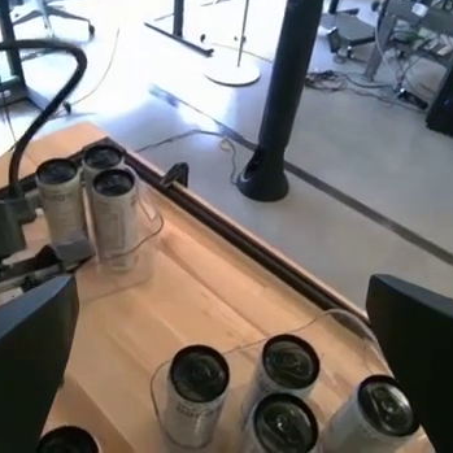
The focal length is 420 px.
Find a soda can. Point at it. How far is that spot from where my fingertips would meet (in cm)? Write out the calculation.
Where the fingertips would meet: pixel (228, 290), depth ≈ 10.9 cm
Soda can: pixel (282, 426), depth ≈ 34.4 cm
Ahead = object depth - fingertip depth = 34.4 - 10.9 = 23.5 cm
Right of the fingertips ≈ 6.7 cm
Down from the fingertips ≈ 15.2 cm
Straight-line distance = √(ahead² + right² + down²) = √(23.5² + 6.7² + 15.2²) = 28.8 cm
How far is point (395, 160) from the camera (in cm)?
237.3
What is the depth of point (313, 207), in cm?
205.0
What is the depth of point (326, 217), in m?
2.002
